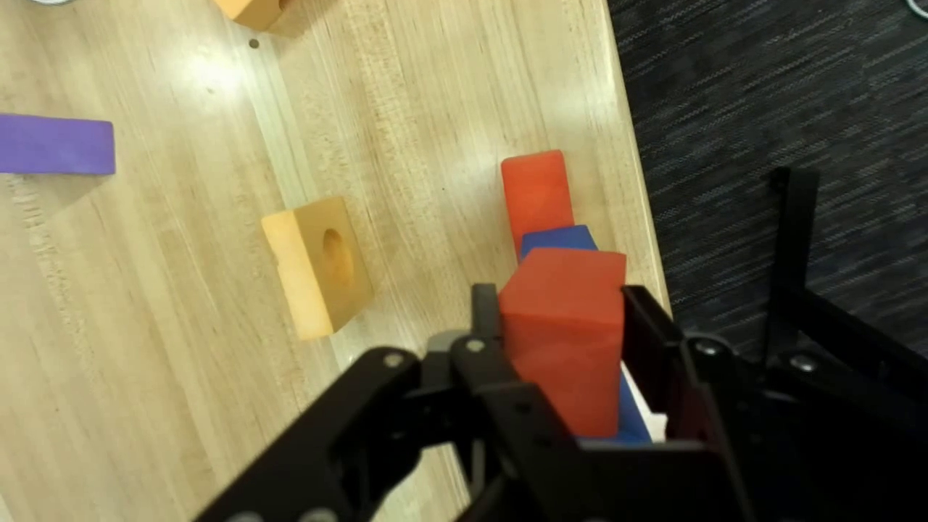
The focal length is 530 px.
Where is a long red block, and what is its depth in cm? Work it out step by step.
Pixel: (536, 189)
Edge pixels: (506, 207), (569, 196)
Apparent size = √((569 - 506)² + (207 - 196)²) = 64 px
Physical size ≈ 3.6 cm
Depth = focal length · physical size / apparent size = 530 · 3.6 / 64 = 29.8 cm
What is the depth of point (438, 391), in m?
0.12
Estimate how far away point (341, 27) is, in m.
0.34
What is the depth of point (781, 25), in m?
1.17
